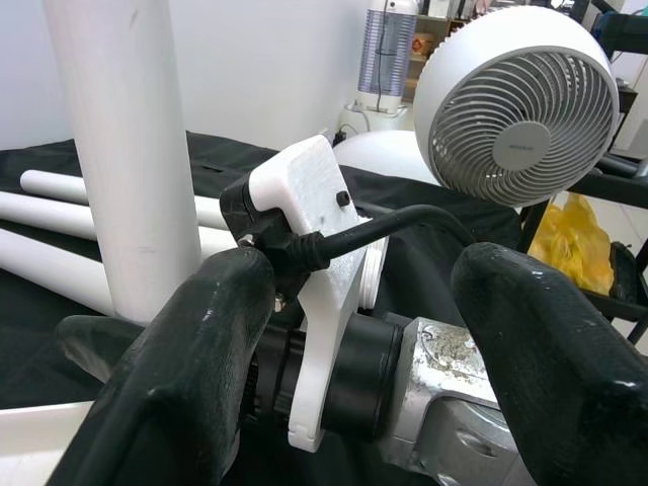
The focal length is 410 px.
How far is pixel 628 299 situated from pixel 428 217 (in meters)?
0.95

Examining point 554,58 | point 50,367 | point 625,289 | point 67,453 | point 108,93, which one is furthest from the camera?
point 625,289

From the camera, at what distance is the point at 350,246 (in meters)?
0.11

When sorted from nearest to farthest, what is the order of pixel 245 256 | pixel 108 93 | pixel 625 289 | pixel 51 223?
pixel 245 256 → pixel 108 93 → pixel 51 223 → pixel 625 289

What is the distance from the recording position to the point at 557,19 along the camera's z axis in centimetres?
48.3

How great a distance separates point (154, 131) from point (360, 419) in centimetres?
12.1

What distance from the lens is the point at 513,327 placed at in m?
0.07

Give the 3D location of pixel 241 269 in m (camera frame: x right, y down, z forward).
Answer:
(-0.017, 0.005, 0.081)

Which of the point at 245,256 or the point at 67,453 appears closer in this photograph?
the point at 67,453

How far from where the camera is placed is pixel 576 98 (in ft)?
1.64

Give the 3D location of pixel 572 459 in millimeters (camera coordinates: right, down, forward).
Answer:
(36, 32, 61)

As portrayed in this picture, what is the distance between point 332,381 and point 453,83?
17.65 inches

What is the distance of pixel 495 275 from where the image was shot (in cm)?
8.2

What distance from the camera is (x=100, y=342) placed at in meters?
0.14

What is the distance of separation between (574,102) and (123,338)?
0.56 meters

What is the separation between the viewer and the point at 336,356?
0.15 meters

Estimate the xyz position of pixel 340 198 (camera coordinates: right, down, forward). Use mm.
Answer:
(4, -16, 148)

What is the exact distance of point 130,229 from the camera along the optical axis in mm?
133

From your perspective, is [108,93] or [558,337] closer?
[558,337]

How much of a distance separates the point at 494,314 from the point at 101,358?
4.95 inches

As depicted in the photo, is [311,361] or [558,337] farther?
[311,361]

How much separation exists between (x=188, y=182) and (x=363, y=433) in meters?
0.11

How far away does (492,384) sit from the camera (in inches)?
3.36
